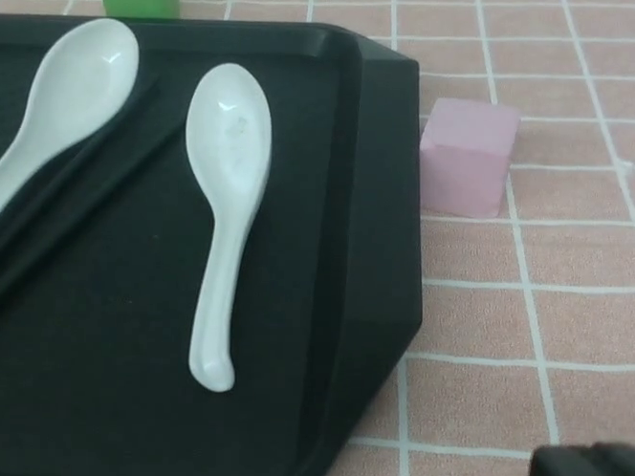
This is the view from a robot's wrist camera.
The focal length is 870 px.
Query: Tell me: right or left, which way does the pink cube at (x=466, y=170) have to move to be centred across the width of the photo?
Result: left
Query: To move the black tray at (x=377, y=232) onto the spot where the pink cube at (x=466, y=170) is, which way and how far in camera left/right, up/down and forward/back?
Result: right 1.7 inches / up 1.1 inches / forward 1.5 inches
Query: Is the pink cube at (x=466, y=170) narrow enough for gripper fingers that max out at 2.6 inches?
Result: yep
